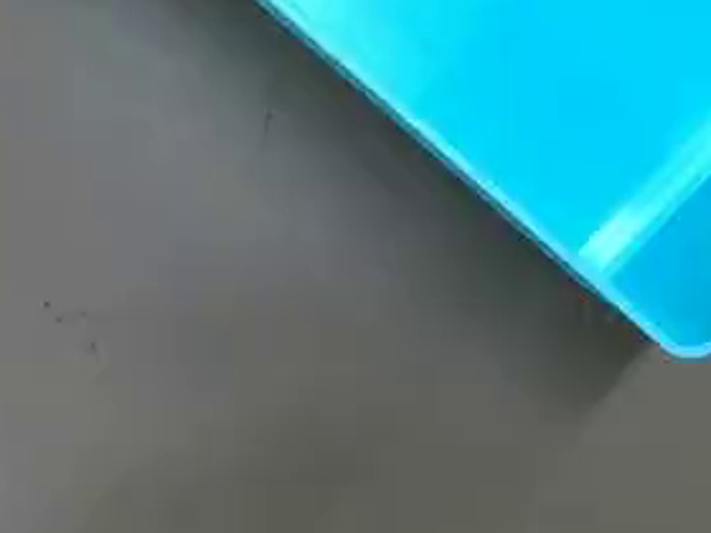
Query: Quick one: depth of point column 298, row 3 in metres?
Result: 0.439
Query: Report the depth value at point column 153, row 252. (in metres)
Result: 0.446
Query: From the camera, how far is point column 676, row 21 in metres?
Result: 0.457
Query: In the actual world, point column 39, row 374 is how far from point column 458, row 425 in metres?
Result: 0.198
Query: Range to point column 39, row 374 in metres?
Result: 0.448
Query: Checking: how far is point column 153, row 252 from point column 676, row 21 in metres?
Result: 0.249
